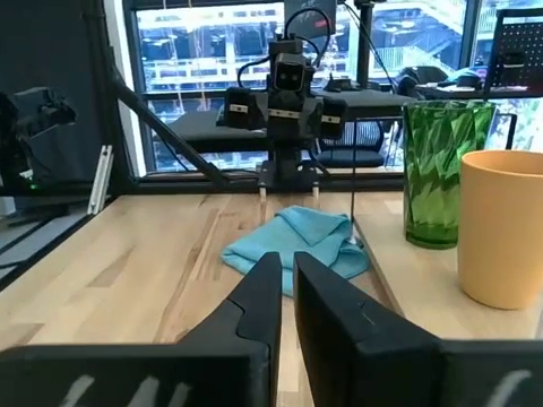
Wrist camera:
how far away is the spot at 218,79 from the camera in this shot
3.955 meters
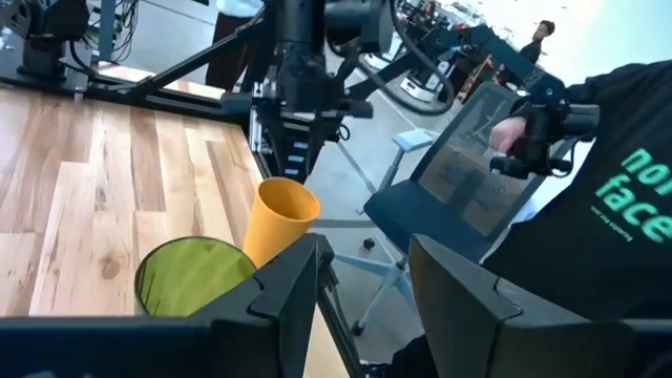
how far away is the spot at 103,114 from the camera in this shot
0.615 meters
